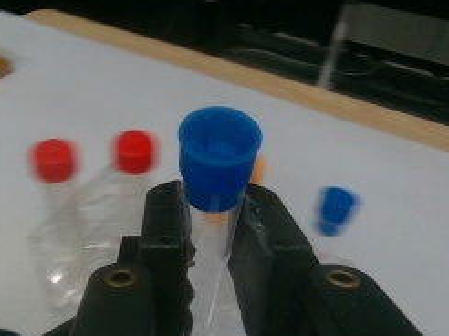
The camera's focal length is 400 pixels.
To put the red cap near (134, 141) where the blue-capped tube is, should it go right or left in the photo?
right
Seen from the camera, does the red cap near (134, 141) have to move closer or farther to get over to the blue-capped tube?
closer
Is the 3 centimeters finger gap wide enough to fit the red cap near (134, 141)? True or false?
true
